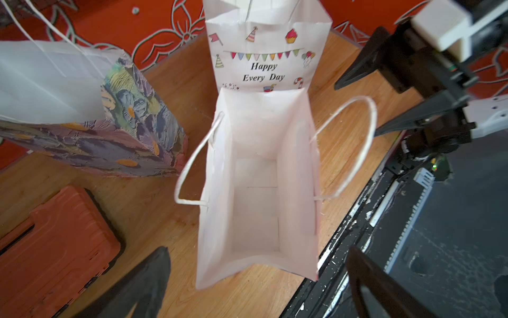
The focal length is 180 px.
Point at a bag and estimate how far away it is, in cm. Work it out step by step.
Location: (267, 44)
Edge pixels: (209, 45), (324, 45)
Apparent size = 324 - 209 = 115 px
Real size ≈ 20.4 cm
Distance from the camera = focal length * real size / apparent size = 180 * 20.4 / 115 = 31.9 cm
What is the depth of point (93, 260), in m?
0.344
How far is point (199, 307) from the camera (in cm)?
36.6
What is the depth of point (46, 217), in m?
0.368
